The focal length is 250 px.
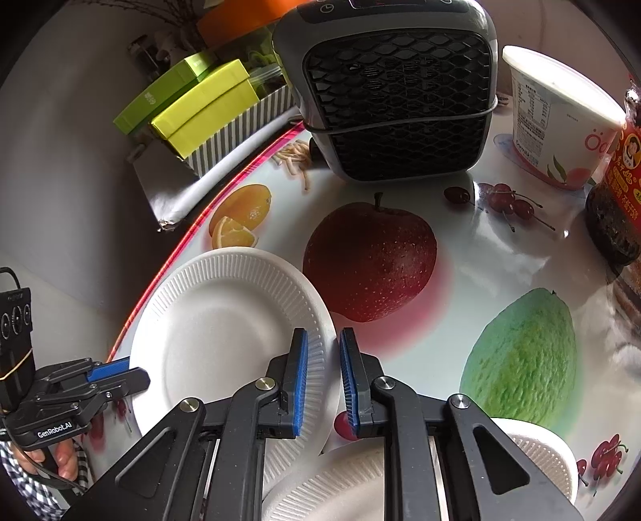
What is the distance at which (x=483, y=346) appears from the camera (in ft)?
0.335

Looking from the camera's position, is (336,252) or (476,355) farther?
(336,252)

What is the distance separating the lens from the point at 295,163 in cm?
21.0

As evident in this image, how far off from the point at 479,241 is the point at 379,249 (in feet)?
0.211

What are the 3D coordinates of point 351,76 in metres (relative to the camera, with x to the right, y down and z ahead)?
(0.014, -0.089, 0.086)

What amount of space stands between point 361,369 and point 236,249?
0.388ft

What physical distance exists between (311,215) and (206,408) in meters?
0.143

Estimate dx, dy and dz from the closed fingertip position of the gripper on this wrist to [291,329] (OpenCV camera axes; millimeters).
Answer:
(-17, -4, 6)

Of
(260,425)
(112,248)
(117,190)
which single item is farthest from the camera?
(112,248)

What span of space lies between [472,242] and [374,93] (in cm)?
10.0

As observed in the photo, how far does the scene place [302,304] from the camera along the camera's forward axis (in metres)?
0.135

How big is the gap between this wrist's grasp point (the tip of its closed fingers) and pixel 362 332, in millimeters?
22

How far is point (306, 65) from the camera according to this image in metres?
0.082

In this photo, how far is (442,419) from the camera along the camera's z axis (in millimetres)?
61

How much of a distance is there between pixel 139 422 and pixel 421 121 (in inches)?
10.63

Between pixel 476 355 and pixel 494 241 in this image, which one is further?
pixel 494 241

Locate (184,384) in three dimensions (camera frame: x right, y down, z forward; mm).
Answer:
(-98, 81, 145)

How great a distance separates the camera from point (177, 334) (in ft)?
0.535

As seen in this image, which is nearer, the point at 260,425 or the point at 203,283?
the point at 260,425

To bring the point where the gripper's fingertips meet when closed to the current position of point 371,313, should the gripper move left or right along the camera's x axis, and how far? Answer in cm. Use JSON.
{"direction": "right", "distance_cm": 2.7}

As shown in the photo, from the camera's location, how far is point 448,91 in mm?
84

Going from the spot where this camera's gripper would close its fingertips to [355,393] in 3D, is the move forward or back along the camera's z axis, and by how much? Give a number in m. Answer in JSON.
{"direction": "back", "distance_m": 0.055}

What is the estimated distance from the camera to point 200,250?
200 mm

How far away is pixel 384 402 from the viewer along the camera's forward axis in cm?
7.1

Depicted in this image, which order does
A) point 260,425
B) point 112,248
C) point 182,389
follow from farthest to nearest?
1. point 112,248
2. point 182,389
3. point 260,425

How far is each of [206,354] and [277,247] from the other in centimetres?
9.1

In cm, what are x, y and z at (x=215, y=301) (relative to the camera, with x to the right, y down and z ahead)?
(-7.5, 2.0, 16.3)
